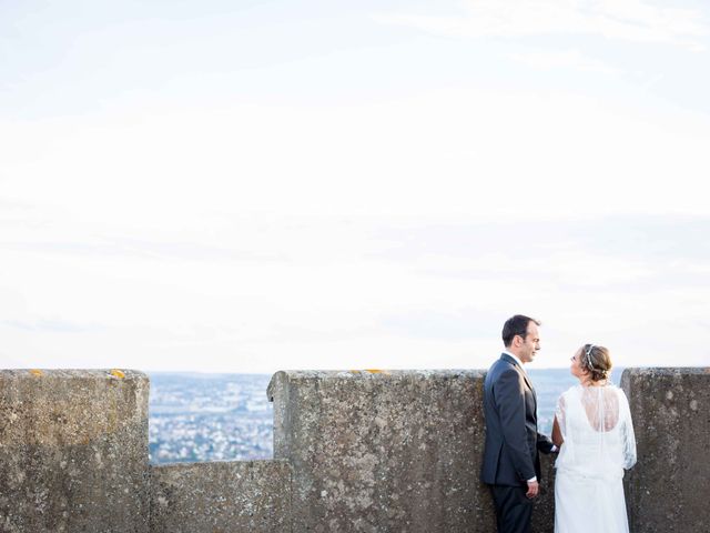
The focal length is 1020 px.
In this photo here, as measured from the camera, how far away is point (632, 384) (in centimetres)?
705

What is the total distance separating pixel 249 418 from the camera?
4197 centimetres

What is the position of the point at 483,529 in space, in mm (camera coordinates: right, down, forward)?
(842, 1725, 6711)

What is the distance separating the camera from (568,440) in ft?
21.2

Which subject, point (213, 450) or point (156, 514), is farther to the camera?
point (213, 450)

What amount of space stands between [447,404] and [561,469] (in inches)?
32.8

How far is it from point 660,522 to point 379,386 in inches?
89.8

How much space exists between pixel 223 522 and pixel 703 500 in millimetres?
3359

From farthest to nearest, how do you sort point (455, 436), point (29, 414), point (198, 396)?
point (198, 396) → point (455, 436) → point (29, 414)

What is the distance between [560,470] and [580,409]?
0.44m

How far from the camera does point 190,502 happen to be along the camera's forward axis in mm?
5984

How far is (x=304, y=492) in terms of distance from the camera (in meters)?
6.25

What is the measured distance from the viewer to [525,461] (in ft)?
20.6

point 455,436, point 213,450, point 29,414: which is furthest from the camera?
point 213,450

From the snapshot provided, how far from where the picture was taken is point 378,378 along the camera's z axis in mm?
6457

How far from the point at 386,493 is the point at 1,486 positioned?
7.62 ft

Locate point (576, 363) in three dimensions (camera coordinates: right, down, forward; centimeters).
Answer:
(140, 61, 645)

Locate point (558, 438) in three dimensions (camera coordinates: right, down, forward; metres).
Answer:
(1.32, 1.11, 6.62)

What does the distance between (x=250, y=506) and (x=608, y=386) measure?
2.36 m

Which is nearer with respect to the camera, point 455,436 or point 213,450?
point 455,436

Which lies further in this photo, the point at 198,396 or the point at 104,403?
the point at 198,396

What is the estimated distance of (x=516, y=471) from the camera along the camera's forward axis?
6.38 metres

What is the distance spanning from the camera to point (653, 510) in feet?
23.1
